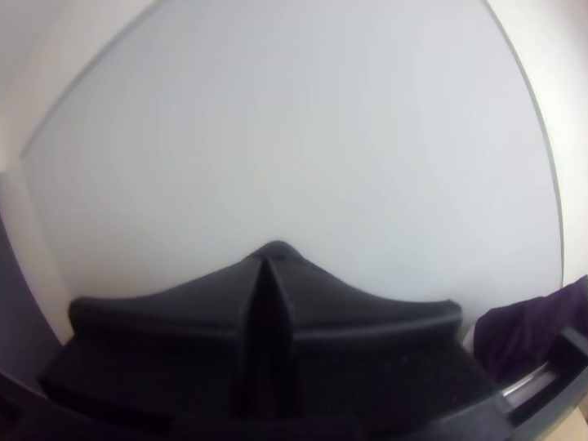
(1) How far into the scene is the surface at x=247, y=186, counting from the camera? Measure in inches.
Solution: 19.6 inches
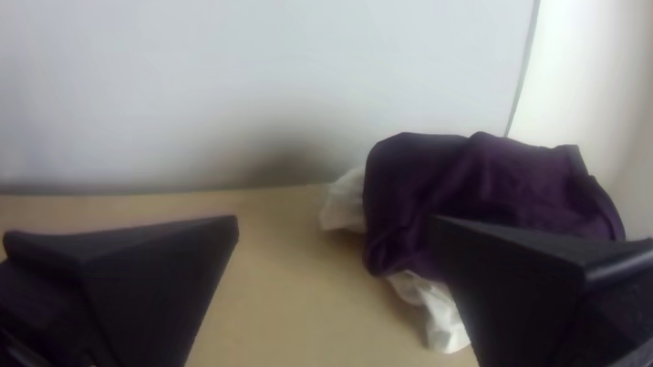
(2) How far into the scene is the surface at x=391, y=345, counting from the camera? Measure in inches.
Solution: 11.4 inches
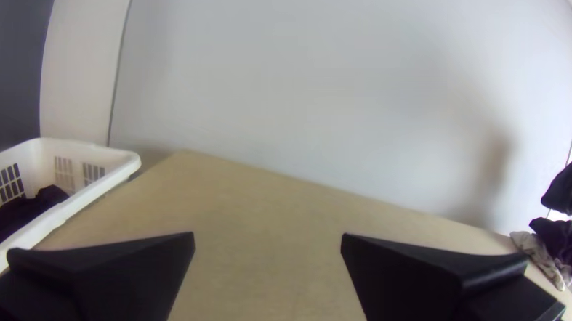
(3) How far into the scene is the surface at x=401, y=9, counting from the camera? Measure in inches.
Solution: 21.4 inches
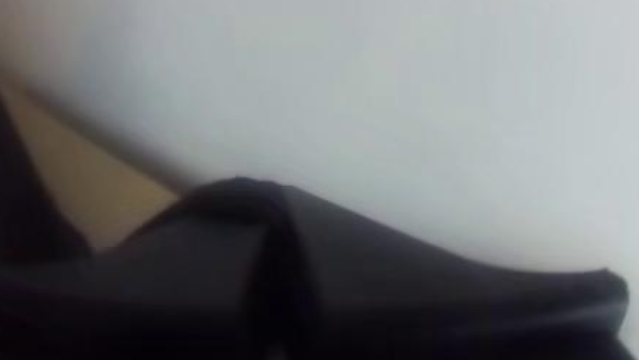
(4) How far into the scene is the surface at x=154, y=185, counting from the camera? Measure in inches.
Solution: 26.7 inches
